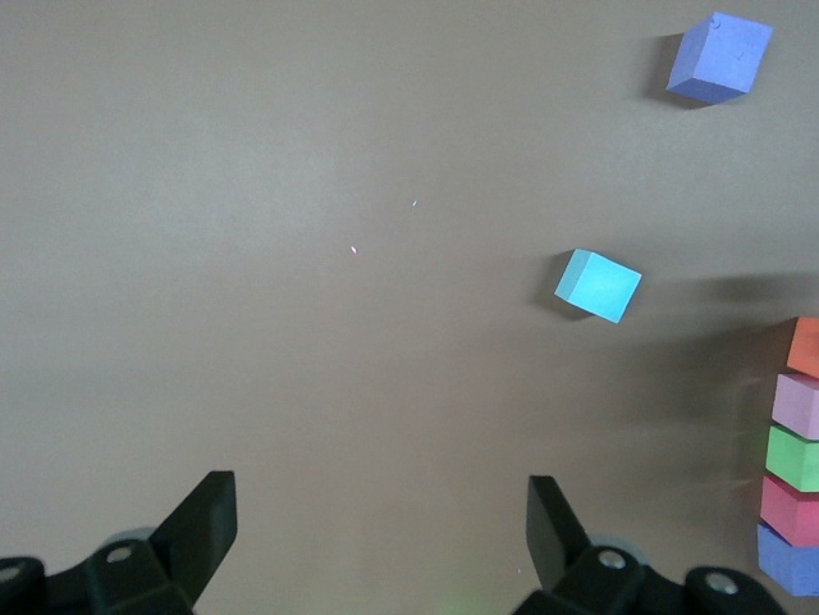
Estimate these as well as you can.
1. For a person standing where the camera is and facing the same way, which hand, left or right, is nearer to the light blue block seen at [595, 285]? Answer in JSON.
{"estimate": "right"}
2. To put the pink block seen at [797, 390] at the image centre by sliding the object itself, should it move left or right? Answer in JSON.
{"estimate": "left"}
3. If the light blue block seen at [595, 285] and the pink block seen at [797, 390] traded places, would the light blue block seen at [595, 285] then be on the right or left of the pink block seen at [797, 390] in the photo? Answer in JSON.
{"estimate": "right"}
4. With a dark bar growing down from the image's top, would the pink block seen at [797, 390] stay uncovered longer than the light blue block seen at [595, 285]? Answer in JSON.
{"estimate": "yes"}
